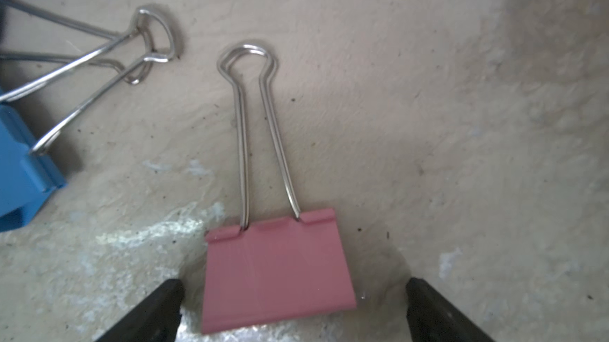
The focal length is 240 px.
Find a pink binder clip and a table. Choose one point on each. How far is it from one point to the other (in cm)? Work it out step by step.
Pink binder clip: at (275, 272), depth ≈ 8.5 cm
Table: at (471, 135), depth ≈ 9.6 cm
Offset in the image plane ≈ 9.2 cm
Depth offset = 9.6 − 8.5 = 1.1 cm
Distance = √(offset in the image plane² + depth offset²) = √(9.2² + 1.1²) = 9.3 cm
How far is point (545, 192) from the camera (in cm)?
9.6
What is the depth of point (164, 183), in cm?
9.8
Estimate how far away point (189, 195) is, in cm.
9.8
